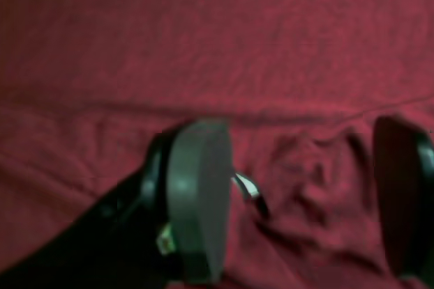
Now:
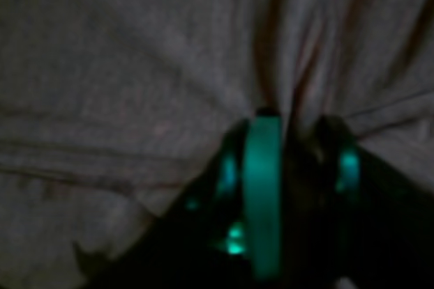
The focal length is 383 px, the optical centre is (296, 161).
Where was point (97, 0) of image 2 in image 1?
[181, 106]
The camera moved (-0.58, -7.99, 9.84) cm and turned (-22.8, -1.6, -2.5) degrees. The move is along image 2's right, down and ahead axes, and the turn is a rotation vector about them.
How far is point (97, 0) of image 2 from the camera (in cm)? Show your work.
In image 1: (181, 106)
Lens distortion: small
Without the rotation = (181, 106) rotated by (22.8, 1.6, 2.5) degrees = (182, -73)
Parallax in x = 182 - 97 = 85 px
Pixels from centre = 182 - 296 = -114 px
Depth = (focal length · move right - pixels from centre · move ahead) / parallax = (383 · (-0.58) - (-114) · 9.84) / 85 = (-222.14 - (-1121.76)) / 85 = 899.62 / 85 = 10.6 cm
